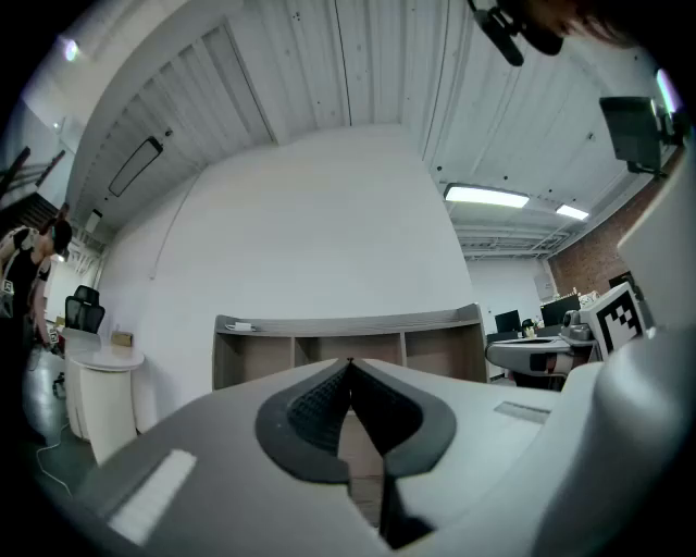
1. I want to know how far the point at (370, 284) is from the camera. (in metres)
It's about 0.603 metres away.
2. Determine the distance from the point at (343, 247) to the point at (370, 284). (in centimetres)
I'd say 19.5 centimetres.
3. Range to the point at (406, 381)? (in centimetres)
It's roughly 7.2 centimetres from the lens.
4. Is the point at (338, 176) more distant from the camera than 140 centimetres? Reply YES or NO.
NO
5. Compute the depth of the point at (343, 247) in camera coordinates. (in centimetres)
It's 67.0 centimetres away.
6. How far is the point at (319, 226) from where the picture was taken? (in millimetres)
I'd say 723 millimetres.
